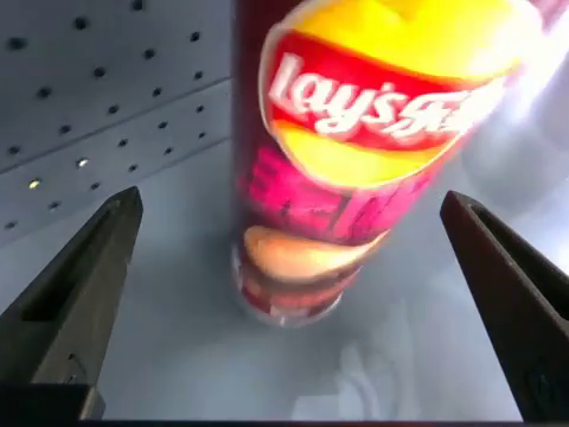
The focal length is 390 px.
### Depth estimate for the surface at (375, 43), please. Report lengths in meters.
0.070 metres.

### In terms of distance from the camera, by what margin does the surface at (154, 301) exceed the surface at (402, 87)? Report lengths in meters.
0.141 metres.

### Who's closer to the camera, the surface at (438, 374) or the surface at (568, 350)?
The surface at (568, 350).

